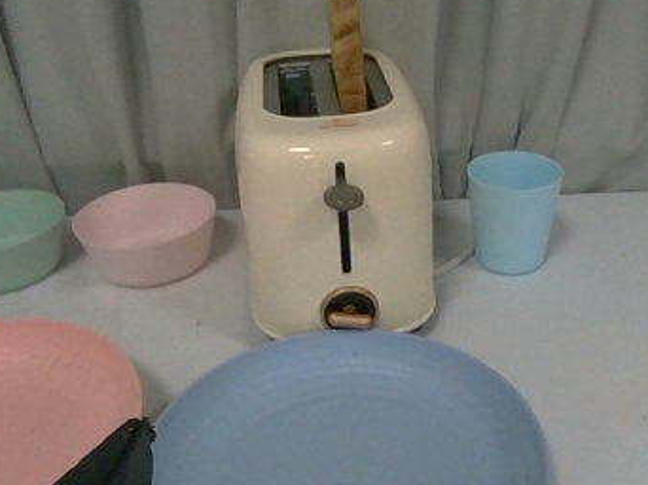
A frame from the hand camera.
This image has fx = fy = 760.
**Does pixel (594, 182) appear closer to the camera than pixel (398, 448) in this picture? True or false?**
False.

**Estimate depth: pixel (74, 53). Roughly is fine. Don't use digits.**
Sixty-six centimetres.

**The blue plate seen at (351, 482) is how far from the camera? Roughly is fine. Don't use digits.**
Forty-three centimetres.

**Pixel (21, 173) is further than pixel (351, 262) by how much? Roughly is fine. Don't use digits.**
Twenty-two centimetres.

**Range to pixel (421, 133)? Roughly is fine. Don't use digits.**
Forty-nine centimetres.

